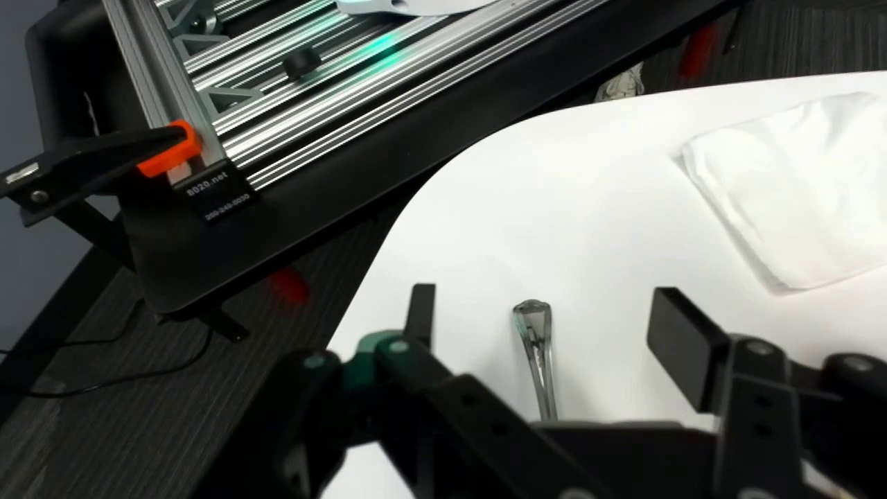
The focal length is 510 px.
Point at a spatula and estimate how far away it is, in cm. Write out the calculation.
Pixel: (540, 357)
Edges: (531, 299), (538, 405)
Size in the image = √((538 − 531)² + (405 − 299)²) = 106 px
True size ≈ 5.5 cm
Depth = focal length × true size / size in the image = 510 × 5.5 / 106 = 26.5 cm
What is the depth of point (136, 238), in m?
0.338
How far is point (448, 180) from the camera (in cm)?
32.3
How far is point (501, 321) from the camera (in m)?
0.270
